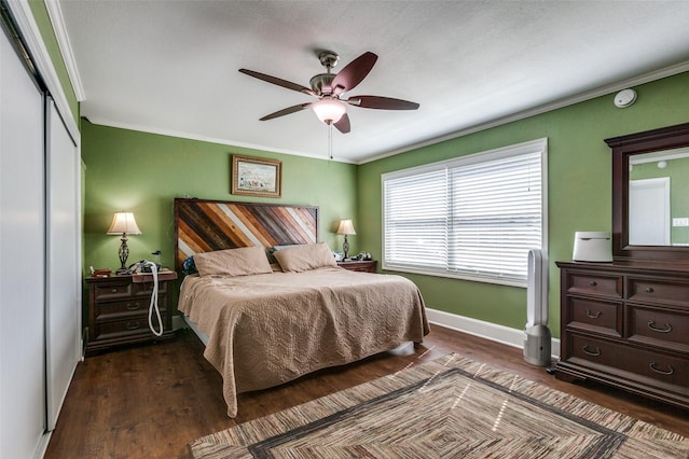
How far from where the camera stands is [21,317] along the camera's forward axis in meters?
1.41

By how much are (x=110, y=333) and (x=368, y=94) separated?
3369 mm

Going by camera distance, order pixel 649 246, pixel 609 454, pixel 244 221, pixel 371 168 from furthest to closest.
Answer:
pixel 371 168 > pixel 244 221 > pixel 649 246 > pixel 609 454

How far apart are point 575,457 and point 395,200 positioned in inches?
145

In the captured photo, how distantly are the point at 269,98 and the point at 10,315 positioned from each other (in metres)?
2.41

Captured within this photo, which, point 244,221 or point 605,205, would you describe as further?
point 244,221

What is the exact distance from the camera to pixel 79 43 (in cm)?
218

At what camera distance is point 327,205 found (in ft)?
17.5

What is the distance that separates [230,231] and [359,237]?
2154 millimetres

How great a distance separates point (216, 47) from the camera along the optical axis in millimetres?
2230

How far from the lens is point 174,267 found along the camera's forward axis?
402 cm

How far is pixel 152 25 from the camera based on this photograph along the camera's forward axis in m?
2.00

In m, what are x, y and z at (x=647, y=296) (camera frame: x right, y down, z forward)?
(2.08, 0.46, 2.28)

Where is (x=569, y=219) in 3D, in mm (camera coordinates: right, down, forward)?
(2081, -95, 3071)

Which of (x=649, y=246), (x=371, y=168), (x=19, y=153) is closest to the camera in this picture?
(x=19, y=153)

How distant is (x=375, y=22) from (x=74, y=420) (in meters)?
3.05

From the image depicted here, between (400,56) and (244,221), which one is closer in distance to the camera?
(400,56)

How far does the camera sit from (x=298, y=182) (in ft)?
16.5

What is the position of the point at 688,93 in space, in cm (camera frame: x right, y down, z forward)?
(251, -100, 243)

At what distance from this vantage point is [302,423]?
2.05 meters

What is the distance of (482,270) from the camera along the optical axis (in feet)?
12.5

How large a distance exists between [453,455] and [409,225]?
3249 millimetres
